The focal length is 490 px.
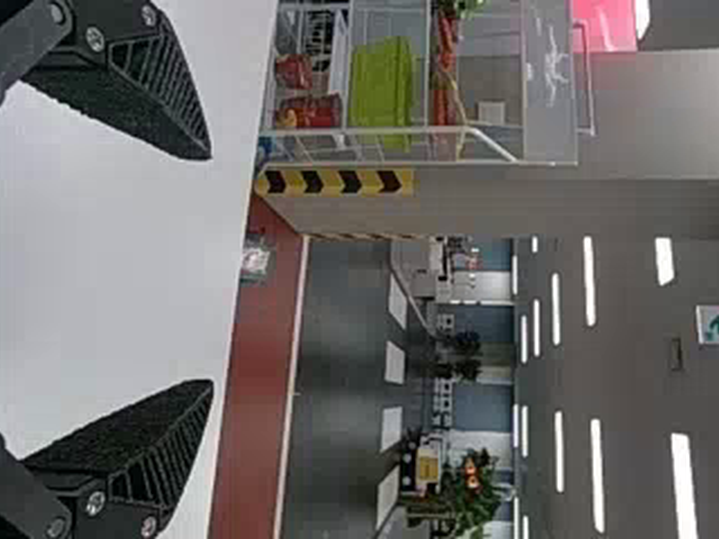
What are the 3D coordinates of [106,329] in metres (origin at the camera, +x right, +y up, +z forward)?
(-0.187, -0.044, 0.379)

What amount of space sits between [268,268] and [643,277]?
145.54 inches

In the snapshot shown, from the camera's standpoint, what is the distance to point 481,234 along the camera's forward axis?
2.868 metres

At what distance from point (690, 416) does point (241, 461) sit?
3113 millimetres

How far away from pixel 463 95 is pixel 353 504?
4.048 m

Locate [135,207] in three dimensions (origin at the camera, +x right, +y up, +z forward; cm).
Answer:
(-17.9, 5.0, 40.6)

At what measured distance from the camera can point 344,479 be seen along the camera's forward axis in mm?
4474

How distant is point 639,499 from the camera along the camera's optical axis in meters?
4.324

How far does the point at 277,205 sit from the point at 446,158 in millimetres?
1166

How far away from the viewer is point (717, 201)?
7.091 feet

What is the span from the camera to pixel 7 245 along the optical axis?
0.304 meters

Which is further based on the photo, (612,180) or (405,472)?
(405,472)

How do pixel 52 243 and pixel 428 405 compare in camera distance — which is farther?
pixel 428 405

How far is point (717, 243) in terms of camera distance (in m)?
2.988

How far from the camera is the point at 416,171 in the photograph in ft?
7.574

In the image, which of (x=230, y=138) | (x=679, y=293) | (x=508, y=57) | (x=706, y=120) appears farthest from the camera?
(x=679, y=293)

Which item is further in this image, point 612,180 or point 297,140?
point 612,180

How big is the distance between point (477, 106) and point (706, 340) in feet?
6.236

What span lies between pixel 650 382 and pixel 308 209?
3.467 m

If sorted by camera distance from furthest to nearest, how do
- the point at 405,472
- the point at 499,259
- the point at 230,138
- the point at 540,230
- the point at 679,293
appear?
the point at 499,259 → the point at 405,472 → the point at 679,293 → the point at 540,230 → the point at 230,138

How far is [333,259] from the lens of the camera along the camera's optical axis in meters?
4.069

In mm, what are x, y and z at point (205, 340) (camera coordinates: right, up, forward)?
(-153, -71, 504)

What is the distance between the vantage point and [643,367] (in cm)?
430.2
